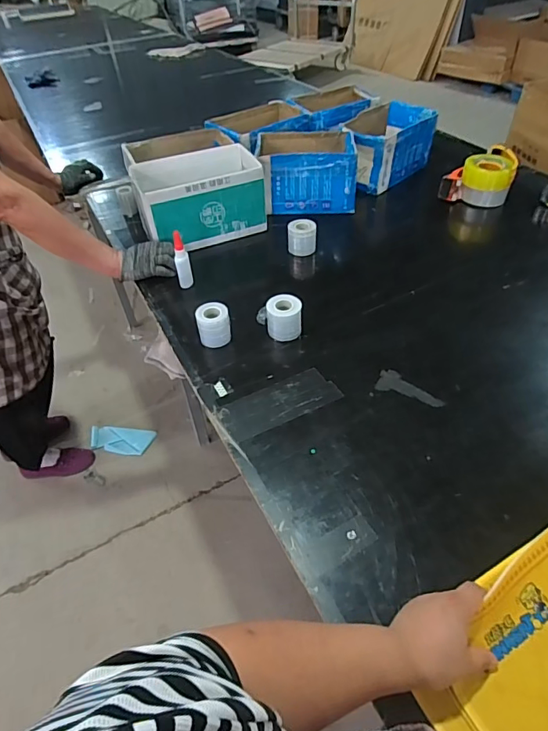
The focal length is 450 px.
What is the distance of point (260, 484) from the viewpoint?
0.665 m

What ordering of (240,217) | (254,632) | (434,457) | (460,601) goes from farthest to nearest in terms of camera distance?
(240,217) > (434,457) > (460,601) > (254,632)

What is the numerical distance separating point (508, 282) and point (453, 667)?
0.815 meters

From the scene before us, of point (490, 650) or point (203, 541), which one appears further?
point (203, 541)

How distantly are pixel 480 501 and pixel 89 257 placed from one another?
0.886 m

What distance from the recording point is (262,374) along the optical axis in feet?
2.687

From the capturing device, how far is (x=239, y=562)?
1.418 m

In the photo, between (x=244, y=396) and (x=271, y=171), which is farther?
(x=271, y=171)

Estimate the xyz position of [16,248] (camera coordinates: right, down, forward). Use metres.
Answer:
(-0.640, -0.289, 1.117)

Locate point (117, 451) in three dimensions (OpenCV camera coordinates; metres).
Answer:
(-0.598, 0.330, 1.720)

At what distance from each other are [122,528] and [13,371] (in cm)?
63.6

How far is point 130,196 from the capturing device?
1.249m

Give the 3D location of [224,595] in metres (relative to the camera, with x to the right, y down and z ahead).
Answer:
(-0.149, 0.700, 1.367)

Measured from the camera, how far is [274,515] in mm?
633

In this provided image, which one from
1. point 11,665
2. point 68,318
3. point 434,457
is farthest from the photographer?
point 68,318

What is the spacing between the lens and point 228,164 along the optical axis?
46.37 inches

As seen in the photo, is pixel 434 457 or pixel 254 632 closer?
pixel 254 632

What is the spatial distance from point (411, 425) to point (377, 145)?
857 millimetres

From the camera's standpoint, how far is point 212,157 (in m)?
1.166

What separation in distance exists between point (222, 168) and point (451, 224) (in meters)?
0.663

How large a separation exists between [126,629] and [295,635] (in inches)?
44.87

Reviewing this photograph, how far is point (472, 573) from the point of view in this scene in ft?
1.838

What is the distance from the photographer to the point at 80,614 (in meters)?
1.325
